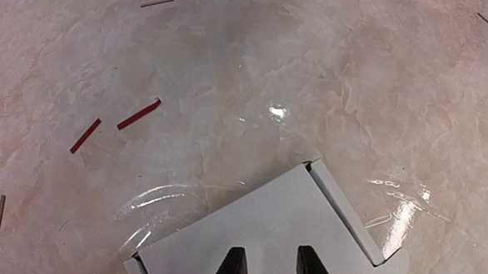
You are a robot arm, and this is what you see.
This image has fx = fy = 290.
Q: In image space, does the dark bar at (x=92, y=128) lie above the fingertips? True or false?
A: True.
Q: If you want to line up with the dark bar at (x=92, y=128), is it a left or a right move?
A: Left.
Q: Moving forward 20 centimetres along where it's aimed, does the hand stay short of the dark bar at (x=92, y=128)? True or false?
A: False.
